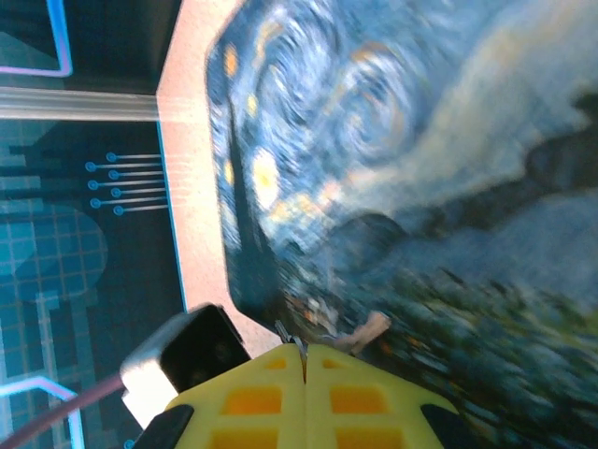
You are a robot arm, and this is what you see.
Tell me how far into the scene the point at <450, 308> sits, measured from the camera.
7.2 cm
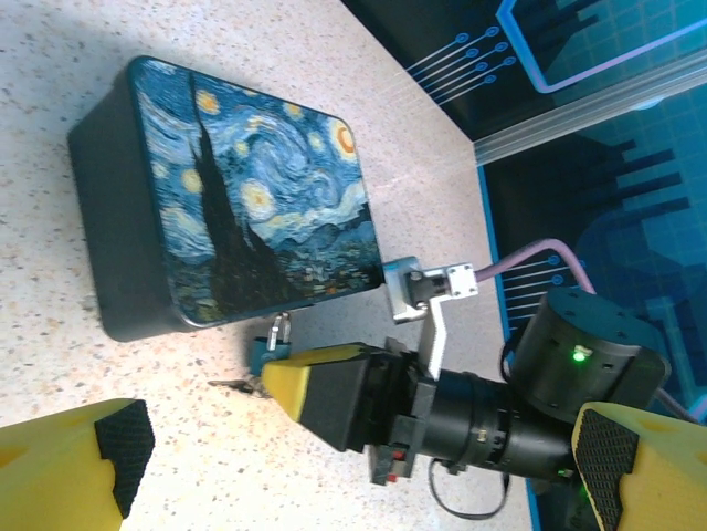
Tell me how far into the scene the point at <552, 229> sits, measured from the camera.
78.0 cm
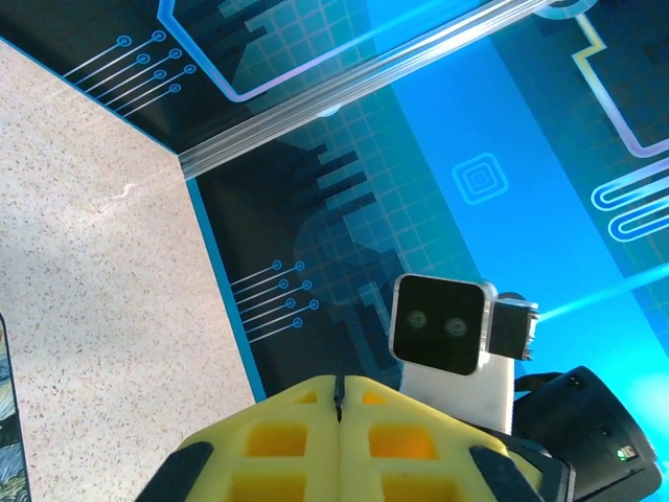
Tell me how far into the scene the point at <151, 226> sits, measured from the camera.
56.1 cm
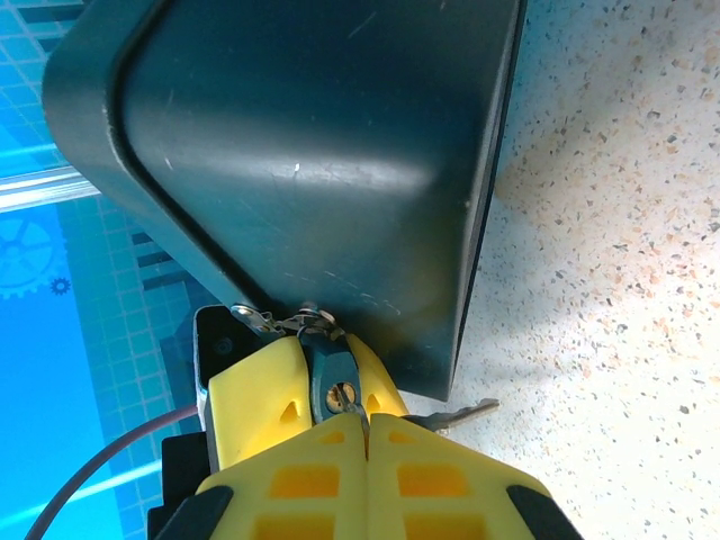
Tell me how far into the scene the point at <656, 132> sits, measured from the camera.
14.9 cm
